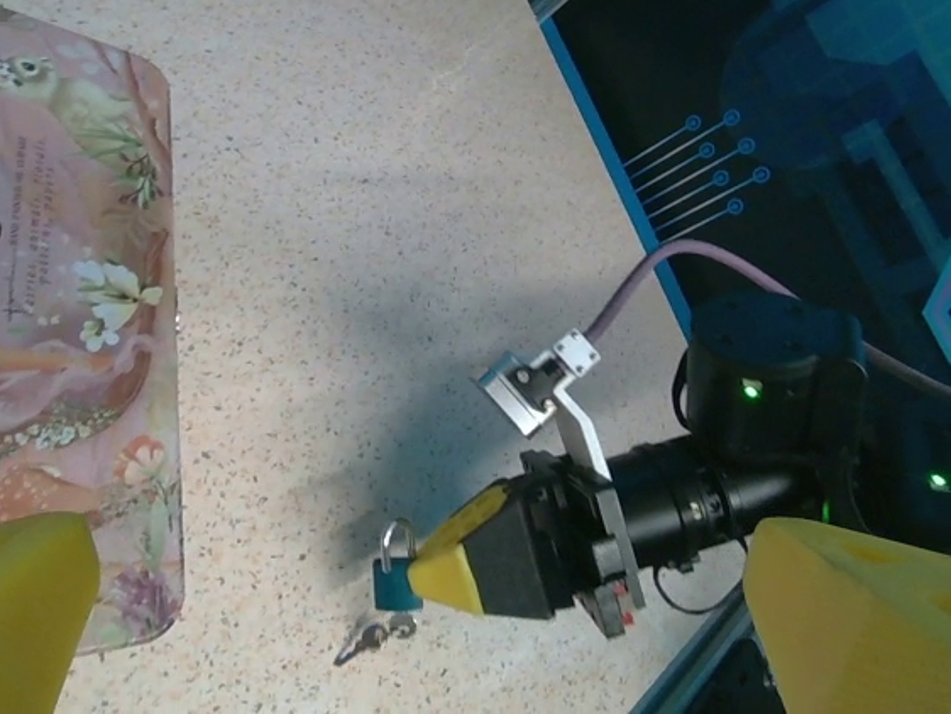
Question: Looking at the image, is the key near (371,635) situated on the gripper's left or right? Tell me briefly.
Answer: Left!

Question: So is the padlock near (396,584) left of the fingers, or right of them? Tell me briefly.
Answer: Left, as far as I can tell.

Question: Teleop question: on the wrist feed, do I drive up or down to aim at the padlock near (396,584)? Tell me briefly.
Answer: Down in the wrist-cam view.

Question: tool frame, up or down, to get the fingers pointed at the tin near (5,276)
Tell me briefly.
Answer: It's down in the gripper's frame.

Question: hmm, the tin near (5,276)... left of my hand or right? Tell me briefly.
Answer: Hmm, left.

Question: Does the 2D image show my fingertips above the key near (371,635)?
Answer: Yes.

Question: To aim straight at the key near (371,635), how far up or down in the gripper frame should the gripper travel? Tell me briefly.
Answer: Shift 24 cm down to line up.

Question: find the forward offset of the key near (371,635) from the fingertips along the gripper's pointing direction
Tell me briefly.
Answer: Around 17 cm forward.

